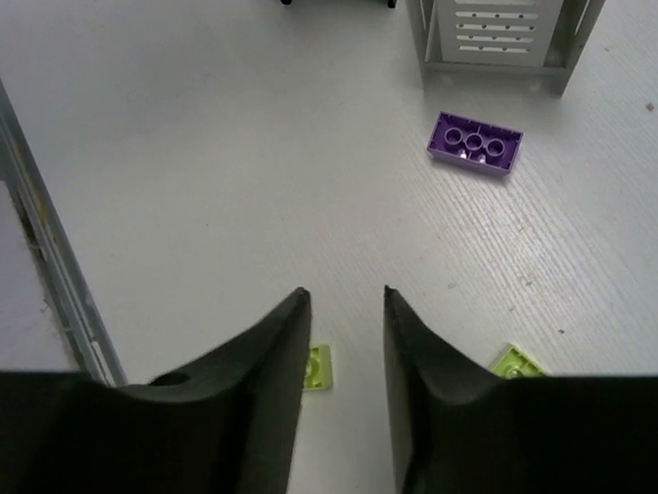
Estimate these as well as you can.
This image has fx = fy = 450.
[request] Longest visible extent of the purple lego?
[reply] 2.5 inches.
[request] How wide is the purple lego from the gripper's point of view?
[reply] 1.4 inches.
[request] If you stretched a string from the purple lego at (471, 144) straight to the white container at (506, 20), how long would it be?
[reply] 3.6 inches.
